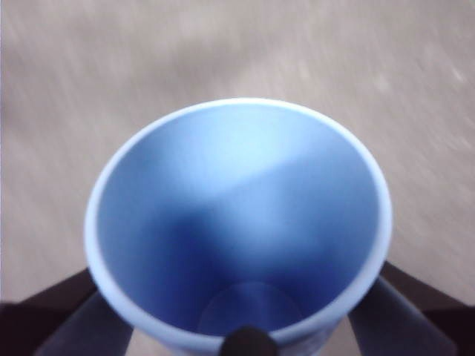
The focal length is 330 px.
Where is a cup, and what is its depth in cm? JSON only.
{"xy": [237, 222], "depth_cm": 13.5}
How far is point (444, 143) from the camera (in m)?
0.282
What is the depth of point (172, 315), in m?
0.121
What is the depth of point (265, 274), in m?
0.155
